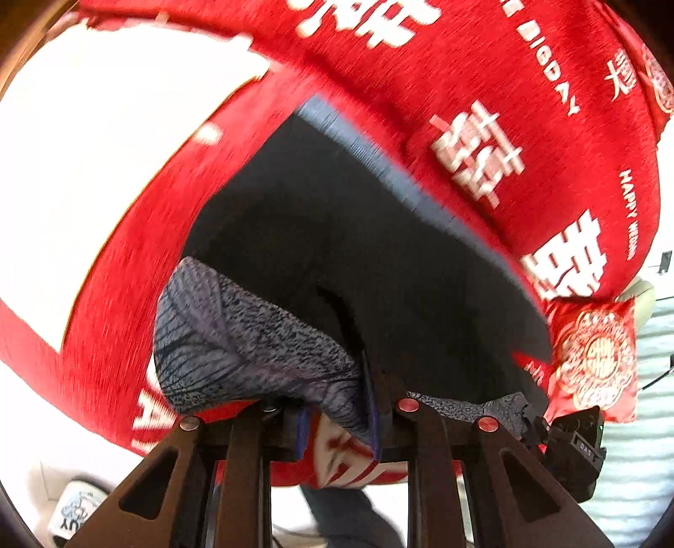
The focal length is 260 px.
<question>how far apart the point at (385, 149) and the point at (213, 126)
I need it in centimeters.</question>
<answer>25.4 centimeters</answer>
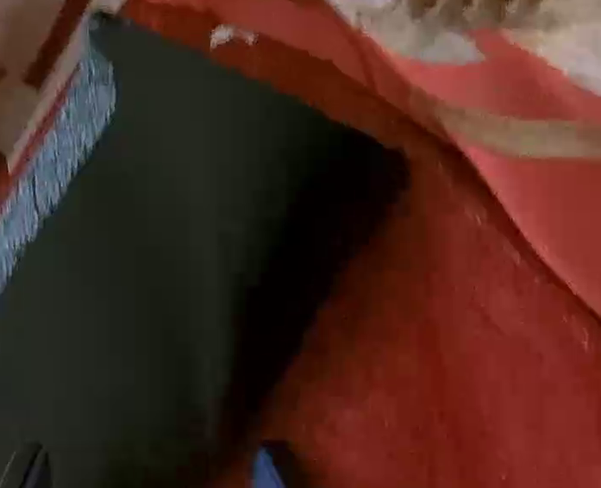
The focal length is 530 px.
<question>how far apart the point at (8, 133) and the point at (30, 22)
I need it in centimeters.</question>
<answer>6.4 centimeters</answer>
